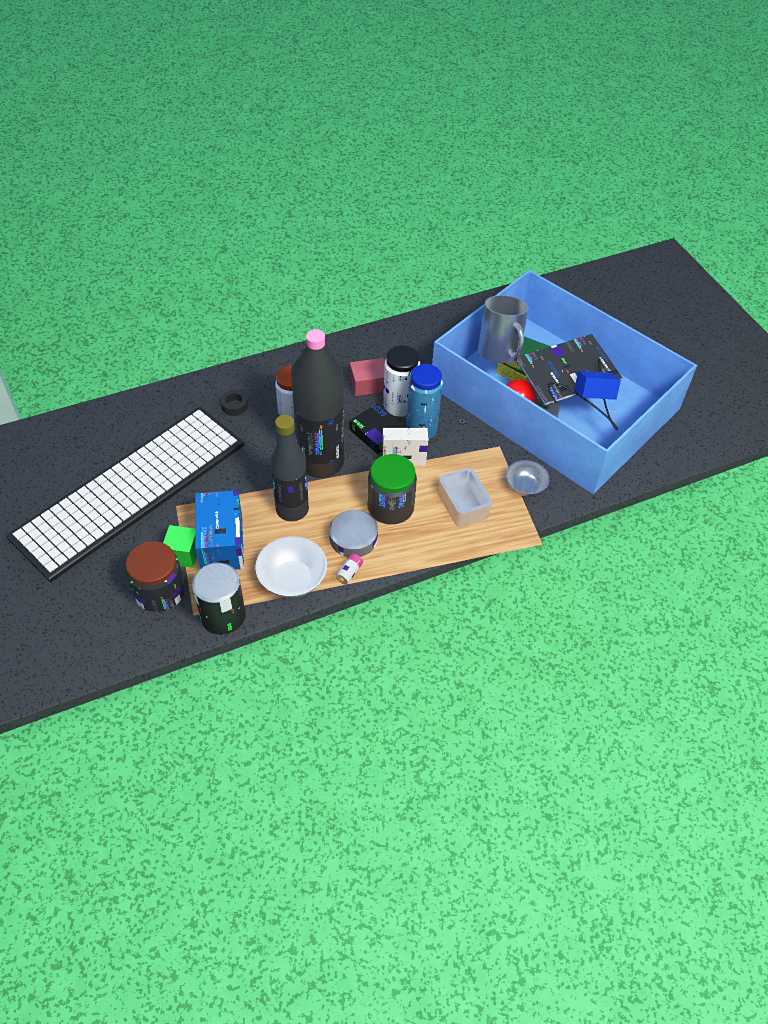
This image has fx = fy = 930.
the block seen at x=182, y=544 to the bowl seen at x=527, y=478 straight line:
0.6 m
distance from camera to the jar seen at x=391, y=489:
1.6 m
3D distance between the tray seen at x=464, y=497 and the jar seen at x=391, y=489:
0.2 m
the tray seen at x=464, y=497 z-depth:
1.7 m
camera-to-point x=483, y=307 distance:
1.9 m
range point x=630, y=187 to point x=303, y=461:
2.6 m
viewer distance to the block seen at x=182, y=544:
1.6 m
